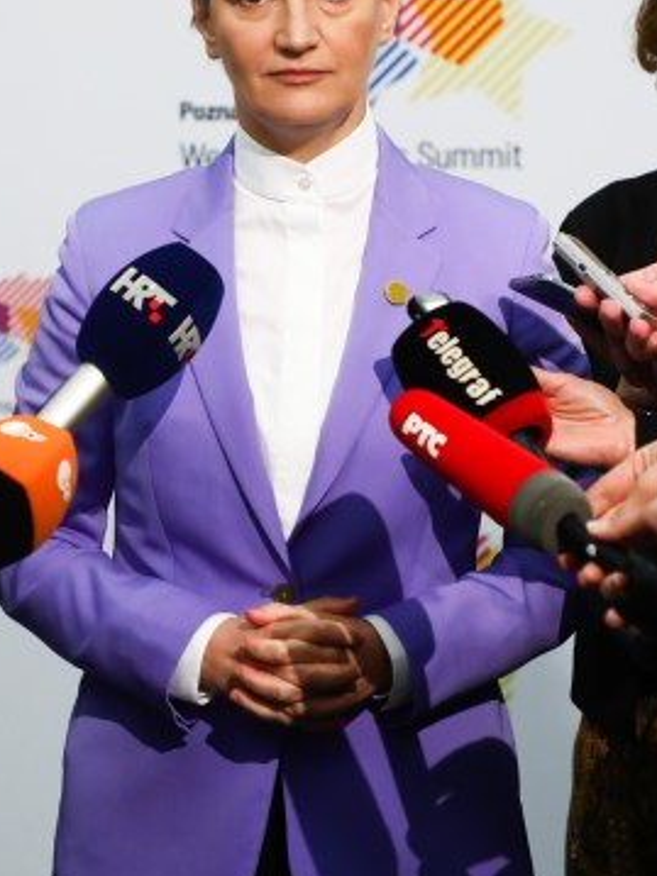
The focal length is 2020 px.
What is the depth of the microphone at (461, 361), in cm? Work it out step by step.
Edge pixels: (390, 350), (551, 423)
Real span parallel to the image plane: about 15.8 cm
Span in the image = sqrt((551 - 390)^2 + (423 - 350)^2) = 177 px
Depth = focal length * real span / span in the image = 2020 * 15.8 / 177 = 180.3 cm
